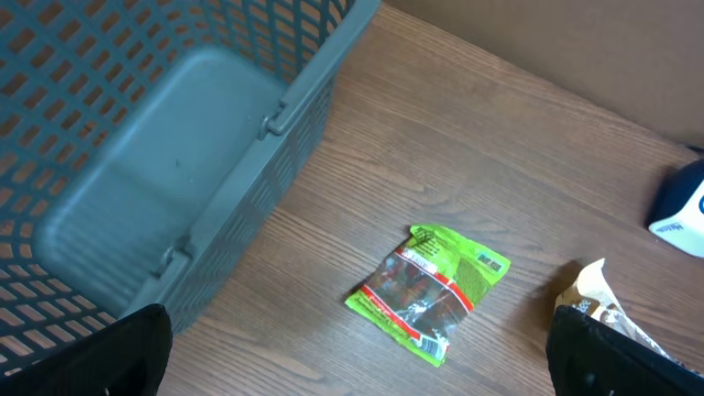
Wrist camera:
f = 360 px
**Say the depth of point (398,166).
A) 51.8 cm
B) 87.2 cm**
A)

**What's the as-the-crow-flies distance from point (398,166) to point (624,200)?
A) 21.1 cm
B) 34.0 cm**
B)

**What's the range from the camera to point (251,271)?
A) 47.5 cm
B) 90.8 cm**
A)

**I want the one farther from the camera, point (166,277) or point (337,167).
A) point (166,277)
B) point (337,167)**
B)

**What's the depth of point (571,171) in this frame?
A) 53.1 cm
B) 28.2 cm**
A)

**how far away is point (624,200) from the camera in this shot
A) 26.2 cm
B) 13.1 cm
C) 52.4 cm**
C)

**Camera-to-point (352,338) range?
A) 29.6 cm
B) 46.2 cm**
B)

